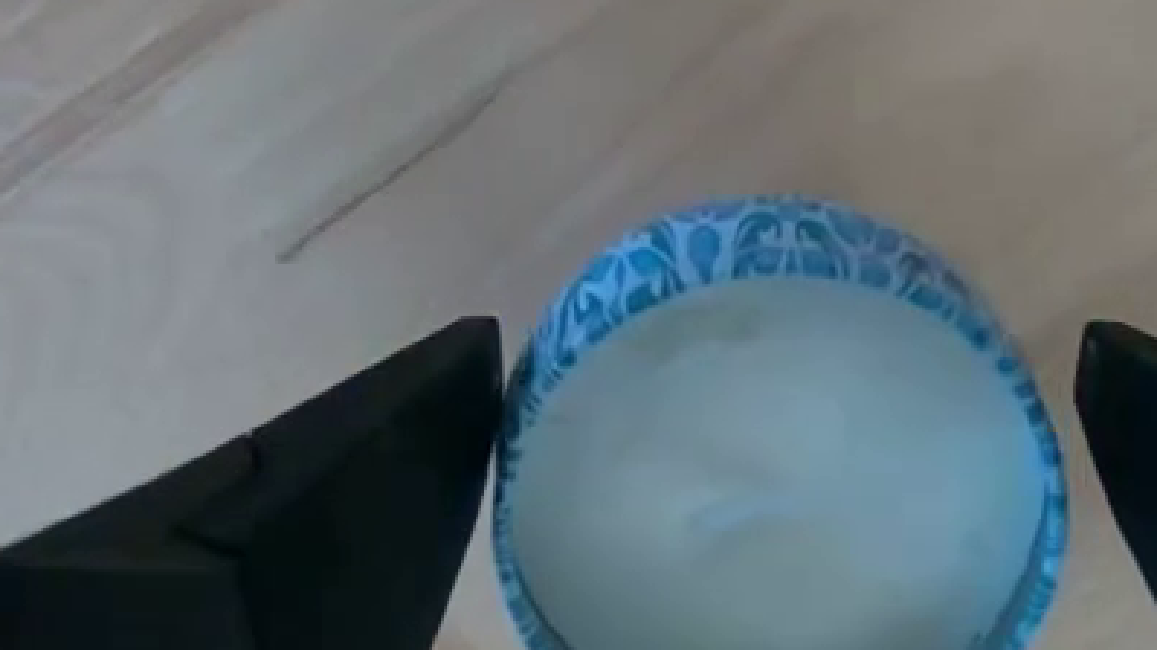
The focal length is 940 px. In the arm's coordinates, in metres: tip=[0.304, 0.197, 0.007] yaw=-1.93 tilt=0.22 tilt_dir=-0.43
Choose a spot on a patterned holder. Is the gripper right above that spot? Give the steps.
Patterned holder: pixel (711, 245)
Where the gripper would land: (802, 362)
Offset right in the picture ≈ -0.010 m
Offset up in the picture ≈ 0.016 m
Picture right, in the arm's axes = (cos(yaw), sin(yaw)) = (cos(-1.93), sin(-1.93)) = (-0.352, -0.936)
Picture up, in the arm's axes = (-sin(yaw), cos(yaw)) = (0.936, -0.352)
Move = offset right · picture right + offset up · picture up = -0.010 · (-0.352, -0.936) + 0.016 · (0.936, -0.352) = (0.018, 0.004) m
Target = tip + move = (0.304, 0.197) + (0.018, 0.004) = (0.322, 0.201) m
Distance to move = √(0.018² + 0.004²) = 0.018 m
Lined up (within 0.02 m)? 0.018 < 0.02, so yes
